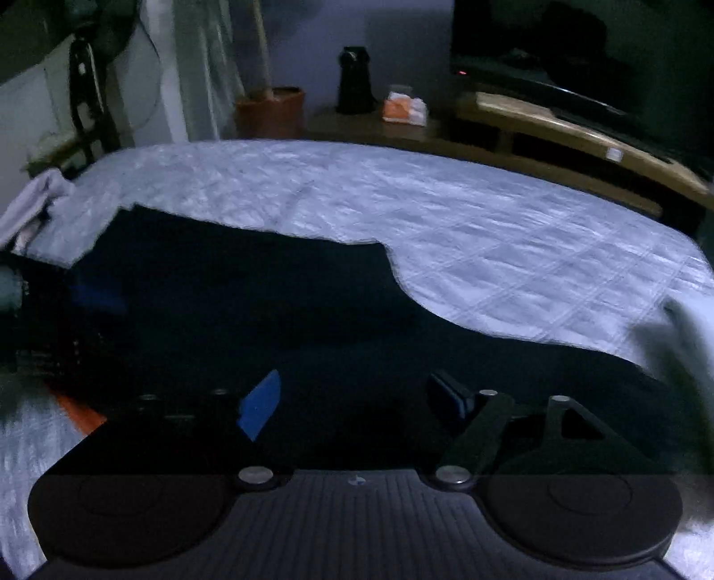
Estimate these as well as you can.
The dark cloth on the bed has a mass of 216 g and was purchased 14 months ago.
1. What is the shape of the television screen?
Rectangular.
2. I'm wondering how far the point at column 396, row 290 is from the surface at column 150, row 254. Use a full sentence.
As the crow flies, the surface at column 150, row 254 to the point at column 396, row 290 is 22.9 cm.
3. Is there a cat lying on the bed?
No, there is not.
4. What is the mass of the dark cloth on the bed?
216 g
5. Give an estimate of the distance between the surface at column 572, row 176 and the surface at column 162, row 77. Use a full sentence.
The surface at column 162, row 77 lies at a distance from the surface at column 572, row 176 of about 122.2 cm.
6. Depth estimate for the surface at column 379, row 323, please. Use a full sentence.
The camera sees the surface at column 379, row 323 at a depth of 20.5 cm.
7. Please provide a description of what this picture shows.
A dark cloth lies spread on a bed with a light quilted cover, with a black gripper in the foreground and a television, a plant pot and a fan in the dim room behind.
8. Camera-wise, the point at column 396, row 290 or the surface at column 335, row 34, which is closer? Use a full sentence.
Between the point at column 396, row 290 and the surface at column 335, row 34, the lens is nearest to the point at column 396, row 290.
